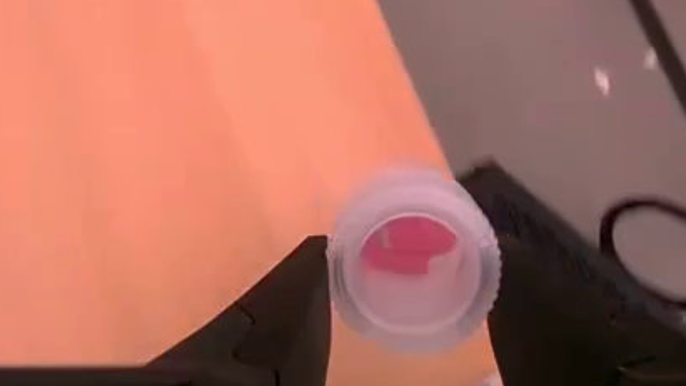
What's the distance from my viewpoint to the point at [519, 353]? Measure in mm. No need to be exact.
85 millimeters.
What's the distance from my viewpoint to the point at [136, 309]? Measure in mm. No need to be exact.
196 millimeters.
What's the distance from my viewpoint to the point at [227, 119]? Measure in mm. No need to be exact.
210 millimeters.
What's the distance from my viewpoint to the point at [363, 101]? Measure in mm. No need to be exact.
221 millimeters.
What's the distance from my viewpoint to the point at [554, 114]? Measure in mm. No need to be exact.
1363 millimeters.
